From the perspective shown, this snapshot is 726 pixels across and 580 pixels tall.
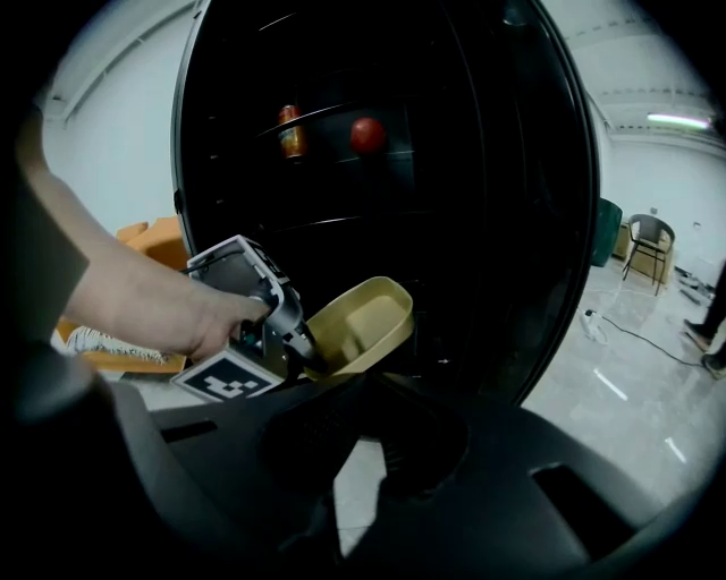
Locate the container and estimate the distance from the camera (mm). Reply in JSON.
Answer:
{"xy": [359, 322], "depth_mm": 274}

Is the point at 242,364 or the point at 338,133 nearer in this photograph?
the point at 242,364

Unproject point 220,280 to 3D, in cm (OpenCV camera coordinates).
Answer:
(-15.3, -1.0, 14.8)

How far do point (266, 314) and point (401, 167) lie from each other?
1.307ft

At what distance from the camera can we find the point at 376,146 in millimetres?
290

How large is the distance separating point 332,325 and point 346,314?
1.18 inches

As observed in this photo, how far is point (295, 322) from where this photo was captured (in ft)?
0.522

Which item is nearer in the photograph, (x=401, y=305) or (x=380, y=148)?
(x=401, y=305)

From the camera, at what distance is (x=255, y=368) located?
89 mm

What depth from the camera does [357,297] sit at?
28.2 centimetres

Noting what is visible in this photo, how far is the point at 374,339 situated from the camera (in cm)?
24.4

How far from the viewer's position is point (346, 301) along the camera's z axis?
28.0cm

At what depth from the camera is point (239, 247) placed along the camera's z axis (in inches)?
5.58

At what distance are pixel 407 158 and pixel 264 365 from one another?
0.447 metres

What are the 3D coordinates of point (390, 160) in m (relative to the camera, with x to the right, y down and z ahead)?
(0.056, -0.295, 0.333)

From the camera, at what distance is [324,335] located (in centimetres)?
27.4

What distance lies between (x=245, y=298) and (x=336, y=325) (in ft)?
0.559

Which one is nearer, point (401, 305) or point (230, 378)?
point (230, 378)
